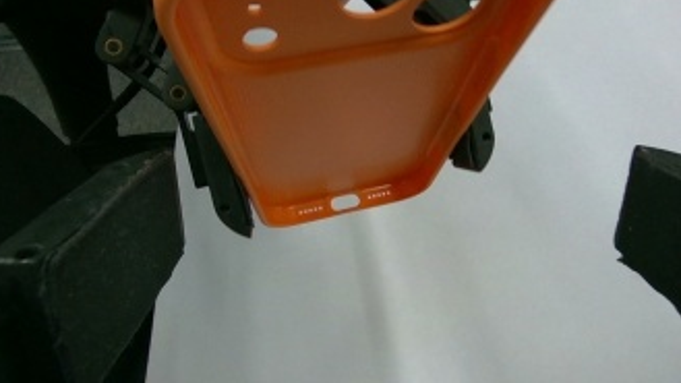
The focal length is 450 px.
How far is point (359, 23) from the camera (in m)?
0.099
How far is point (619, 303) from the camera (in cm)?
24.1
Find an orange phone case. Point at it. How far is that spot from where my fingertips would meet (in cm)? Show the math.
Where the fingertips would meet: pixel (393, 160), depth ≈ 11.2 cm
Orange phone case: pixel (340, 90), depth ≈ 12.0 cm
Ahead = object depth - fingertip depth = 12.0 - 11.2 = 0.8 cm
Right of the fingertips ≈ -1.3 cm
Down from the fingertips ≈ -1.8 cm
Total distance = sqrt(ahead^2 + right^2 + down^2) = sqrt(0.8^2 + (-1.3)^2 + (-1.8)^2) = 2.4 cm
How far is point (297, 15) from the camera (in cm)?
8.9
